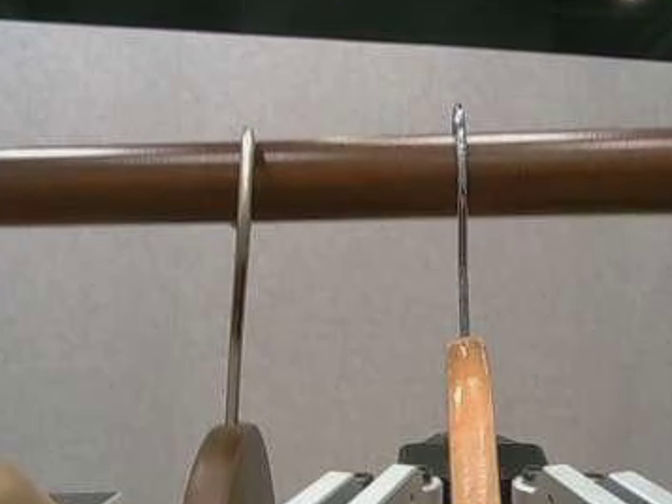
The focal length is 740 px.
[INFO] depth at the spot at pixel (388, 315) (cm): 190.4
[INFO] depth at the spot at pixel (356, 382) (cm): 187.6
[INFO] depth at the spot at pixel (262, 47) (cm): 199.5
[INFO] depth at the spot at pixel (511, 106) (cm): 199.9
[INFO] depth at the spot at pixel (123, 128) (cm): 195.4
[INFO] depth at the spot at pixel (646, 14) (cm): 509.7
